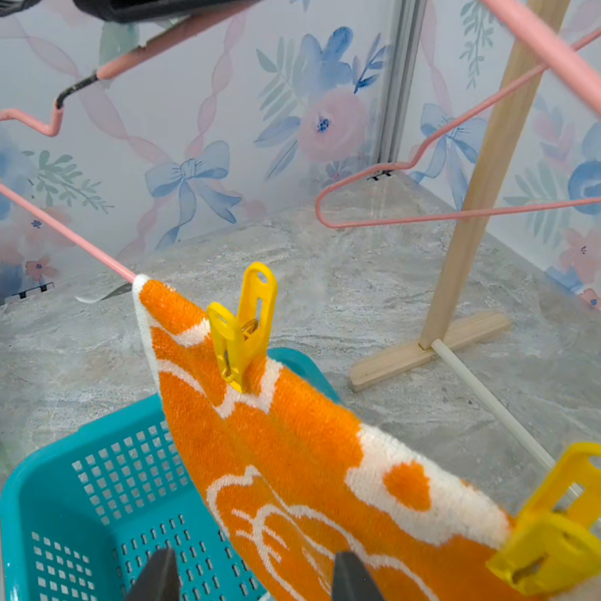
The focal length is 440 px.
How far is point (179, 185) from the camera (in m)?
0.717
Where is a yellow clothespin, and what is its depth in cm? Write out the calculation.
Pixel: (238, 333)
Endpoints: (209, 320), (270, 330)
Size in pixels = √((270 - 209)² + (330 - 320)²) = 62 px
Real size ≈ 2.4 cm
Distance = focal length × real size / size in pixels = 440 × 2.4 / 62 = 17.0 cm
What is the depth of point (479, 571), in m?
0.130
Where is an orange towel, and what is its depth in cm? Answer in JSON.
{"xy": [313, 487], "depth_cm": 17.1}
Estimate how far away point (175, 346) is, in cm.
19.5
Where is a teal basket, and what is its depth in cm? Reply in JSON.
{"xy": [99, 500], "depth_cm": 38.4}
